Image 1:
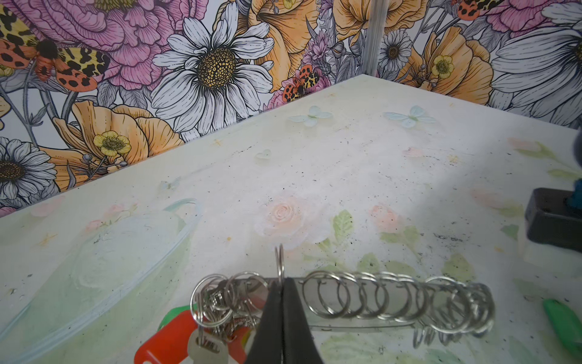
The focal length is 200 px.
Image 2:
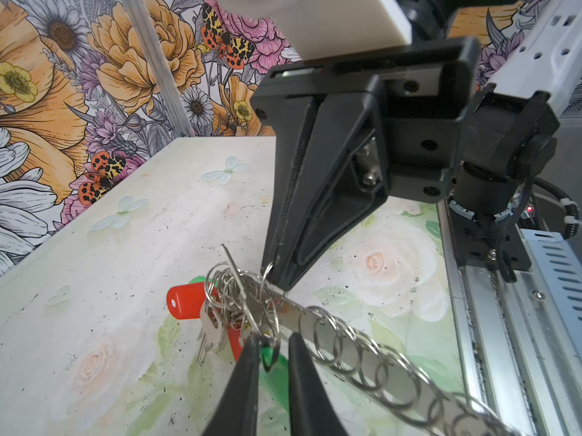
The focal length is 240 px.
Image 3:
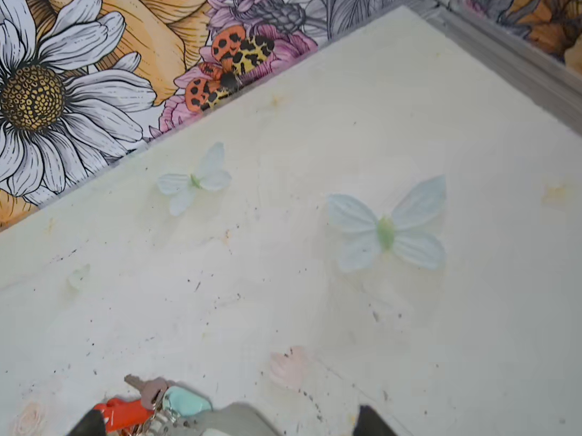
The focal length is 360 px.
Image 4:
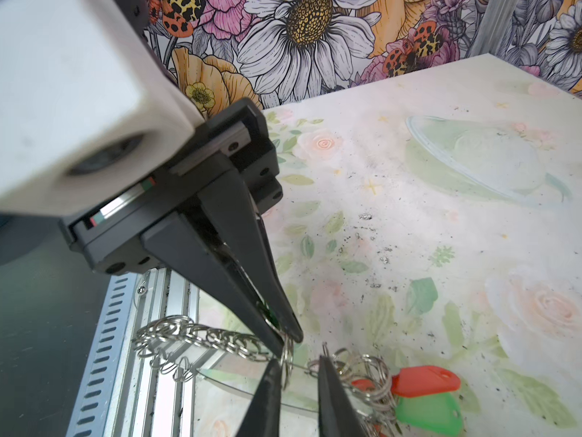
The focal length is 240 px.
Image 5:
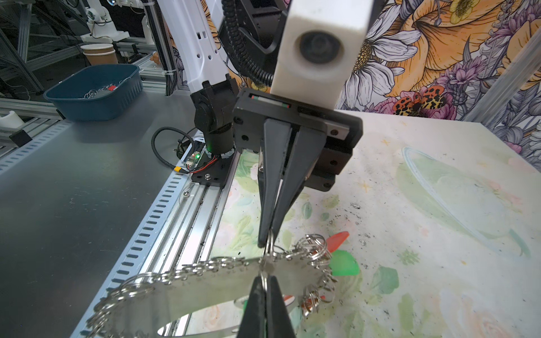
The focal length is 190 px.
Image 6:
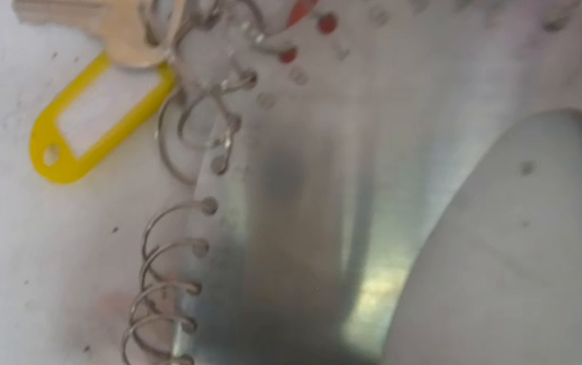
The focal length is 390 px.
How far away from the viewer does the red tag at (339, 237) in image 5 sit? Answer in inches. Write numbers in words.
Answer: Twelve inches
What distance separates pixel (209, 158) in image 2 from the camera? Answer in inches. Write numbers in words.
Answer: Twenty-five inches
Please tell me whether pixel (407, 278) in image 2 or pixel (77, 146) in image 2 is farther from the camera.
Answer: Pixel (77, 146) in image 2
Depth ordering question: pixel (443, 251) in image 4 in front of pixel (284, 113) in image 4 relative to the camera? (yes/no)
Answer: Yes
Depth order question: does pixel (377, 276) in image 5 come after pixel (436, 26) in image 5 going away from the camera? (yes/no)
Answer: No
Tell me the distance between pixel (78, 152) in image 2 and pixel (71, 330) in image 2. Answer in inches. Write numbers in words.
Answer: Sixteen inches
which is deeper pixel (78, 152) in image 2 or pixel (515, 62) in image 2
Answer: Pixel (78, 152) in image 2
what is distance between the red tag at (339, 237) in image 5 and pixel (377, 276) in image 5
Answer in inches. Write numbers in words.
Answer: Three inches
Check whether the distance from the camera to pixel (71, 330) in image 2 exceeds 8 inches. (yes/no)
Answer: Yes
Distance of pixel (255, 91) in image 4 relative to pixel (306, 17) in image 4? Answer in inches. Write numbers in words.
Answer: Seven inches
